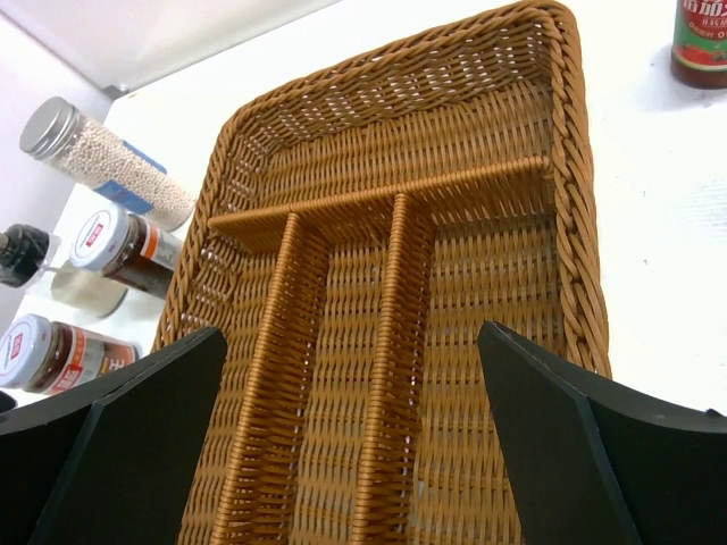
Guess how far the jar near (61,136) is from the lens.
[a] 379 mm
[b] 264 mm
a
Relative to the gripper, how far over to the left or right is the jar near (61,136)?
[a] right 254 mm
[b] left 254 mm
b
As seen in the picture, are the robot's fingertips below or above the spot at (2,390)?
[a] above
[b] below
a
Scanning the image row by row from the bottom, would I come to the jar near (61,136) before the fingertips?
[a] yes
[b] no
b
